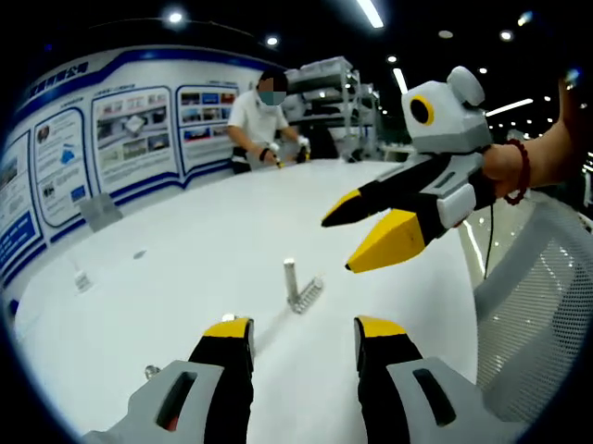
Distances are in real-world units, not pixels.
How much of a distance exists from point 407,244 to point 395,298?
14.8 centimetres

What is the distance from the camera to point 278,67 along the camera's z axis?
2659 millimetres

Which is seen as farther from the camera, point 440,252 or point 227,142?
point 227,142

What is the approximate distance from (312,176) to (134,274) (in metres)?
0.853

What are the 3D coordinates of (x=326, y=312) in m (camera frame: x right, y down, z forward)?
(0.029, 0.096, 0.206)

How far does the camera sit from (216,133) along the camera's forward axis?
2.142 meters

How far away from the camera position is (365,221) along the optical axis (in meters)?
0.419

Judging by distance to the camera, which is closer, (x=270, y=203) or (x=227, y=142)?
(x=270, y=203)

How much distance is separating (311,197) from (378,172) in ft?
1.917

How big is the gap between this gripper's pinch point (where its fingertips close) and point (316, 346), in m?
0.077

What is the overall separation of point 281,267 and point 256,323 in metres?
0.108

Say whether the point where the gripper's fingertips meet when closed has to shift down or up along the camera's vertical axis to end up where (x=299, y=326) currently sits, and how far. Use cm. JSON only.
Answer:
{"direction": "down", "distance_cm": 4.8}

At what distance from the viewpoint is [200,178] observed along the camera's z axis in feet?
6.988

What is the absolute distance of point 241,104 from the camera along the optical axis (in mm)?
1219

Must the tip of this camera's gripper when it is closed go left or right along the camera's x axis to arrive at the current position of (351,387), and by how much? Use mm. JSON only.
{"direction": "right", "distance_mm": 39}

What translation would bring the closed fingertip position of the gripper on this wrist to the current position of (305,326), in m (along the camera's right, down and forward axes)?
(0.001, 0.047, 0.074)

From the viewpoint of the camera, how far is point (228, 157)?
2413 millimetres

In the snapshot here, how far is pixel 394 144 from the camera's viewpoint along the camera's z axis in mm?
4732

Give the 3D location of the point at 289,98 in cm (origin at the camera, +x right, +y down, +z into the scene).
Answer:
(-16.5, -191.2, 248.1)

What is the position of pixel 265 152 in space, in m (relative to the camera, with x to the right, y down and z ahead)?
(-0.234, -0.498, 1.232)

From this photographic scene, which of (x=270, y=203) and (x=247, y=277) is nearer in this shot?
(x=247, y=277)

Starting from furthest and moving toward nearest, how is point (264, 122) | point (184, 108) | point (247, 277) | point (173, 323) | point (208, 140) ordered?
point (208, 140) > point (184, 108) > point (264, 122) > point (247, 277) > point (173, 323)

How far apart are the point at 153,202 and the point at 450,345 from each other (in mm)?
2356

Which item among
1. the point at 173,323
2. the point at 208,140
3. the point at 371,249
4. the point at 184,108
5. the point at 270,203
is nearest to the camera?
the point at 371,249

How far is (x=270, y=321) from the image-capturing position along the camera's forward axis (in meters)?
0.198

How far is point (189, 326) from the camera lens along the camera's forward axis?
0.185 meters

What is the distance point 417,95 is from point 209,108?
2.596 meters
